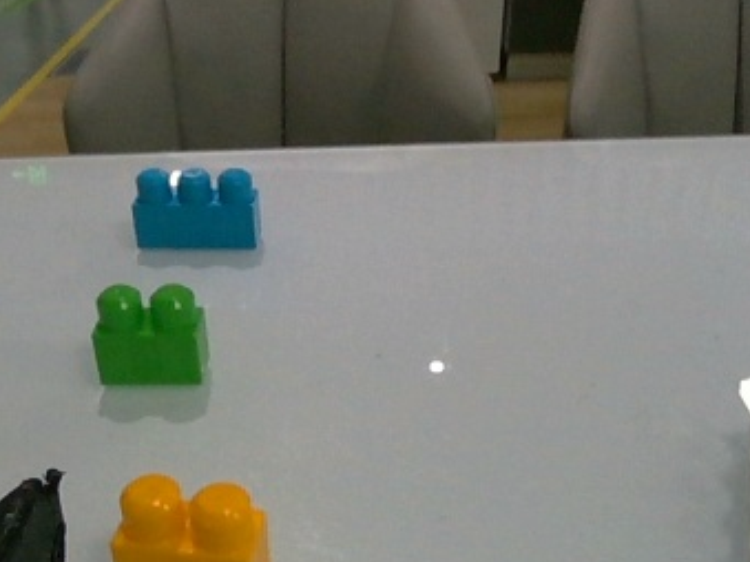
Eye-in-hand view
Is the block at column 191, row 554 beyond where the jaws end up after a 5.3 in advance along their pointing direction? Yes.
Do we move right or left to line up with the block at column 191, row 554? The side of the gripper that the block at column 191, row 554 is on is the left.
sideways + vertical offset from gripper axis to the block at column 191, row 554 Aligning the claw with the block at column 191, row 554 in the end effector's frame takes 2.5 in to the left and 8.9 in down.
